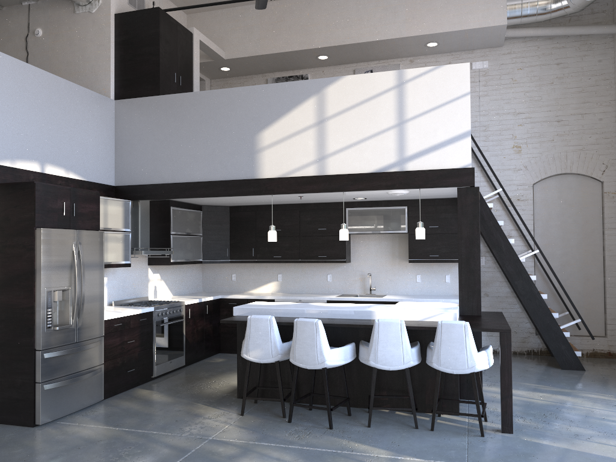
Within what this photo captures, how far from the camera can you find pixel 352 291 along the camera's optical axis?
8238 millimetres

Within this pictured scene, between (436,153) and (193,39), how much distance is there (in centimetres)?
400

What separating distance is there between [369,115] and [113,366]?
12.7 feet

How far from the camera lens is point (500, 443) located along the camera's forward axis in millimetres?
4234

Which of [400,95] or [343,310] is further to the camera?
[400,95]

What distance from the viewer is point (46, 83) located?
5714 millimetres

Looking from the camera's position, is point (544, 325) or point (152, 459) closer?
point (152, 459)

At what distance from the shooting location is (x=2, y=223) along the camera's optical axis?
192 inches

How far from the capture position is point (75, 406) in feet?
16.8

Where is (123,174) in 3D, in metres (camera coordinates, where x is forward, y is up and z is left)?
(6.76, 0.82, 2.34)

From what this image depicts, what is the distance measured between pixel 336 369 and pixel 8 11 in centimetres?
655

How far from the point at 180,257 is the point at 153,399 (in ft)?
8.24

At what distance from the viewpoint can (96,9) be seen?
690cm

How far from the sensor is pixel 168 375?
6688mm

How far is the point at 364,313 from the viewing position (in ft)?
17.2

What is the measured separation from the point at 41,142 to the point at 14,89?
58cm

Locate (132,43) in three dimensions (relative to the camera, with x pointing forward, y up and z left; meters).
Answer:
(6.82, 2.50, 2.25)

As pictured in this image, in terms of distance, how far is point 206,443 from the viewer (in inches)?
169

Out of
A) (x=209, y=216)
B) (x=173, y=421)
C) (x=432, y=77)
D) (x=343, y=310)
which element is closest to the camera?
(x=173, y=421)

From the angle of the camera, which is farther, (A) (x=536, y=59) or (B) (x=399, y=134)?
(A) (x=536, y=59)

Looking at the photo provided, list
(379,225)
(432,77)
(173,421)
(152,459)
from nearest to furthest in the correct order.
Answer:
(152,459) < (173,421) < (432,77) < (379,225)

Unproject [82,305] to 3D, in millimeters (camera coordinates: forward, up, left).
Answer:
(5154, -638, 2182)

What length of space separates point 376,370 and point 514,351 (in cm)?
363
